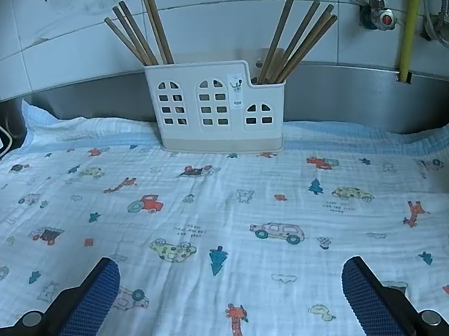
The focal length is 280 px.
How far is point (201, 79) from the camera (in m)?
0.355
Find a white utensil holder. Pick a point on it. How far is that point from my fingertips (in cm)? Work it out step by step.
Where the fingertips would meet: at (230, 259), depth: about 12.9 cm
White utensil holder: at (207, 106), depth: about 38.1 cm
Ahead = object depth - fingertip depth = 38.1 - 12.9 = 25.2 cm
Right of the fingertips: about -3.0 cm
Down from the fingertips: about -14.0 cm
Total distance = sqrt(ahead^2 + right^2 + down^2) = sqrt(25.2^2 + (-3.0)^2 + (-14.0)^2) = 29.0 cm
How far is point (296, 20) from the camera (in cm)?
39.6
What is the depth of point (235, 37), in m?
0.429
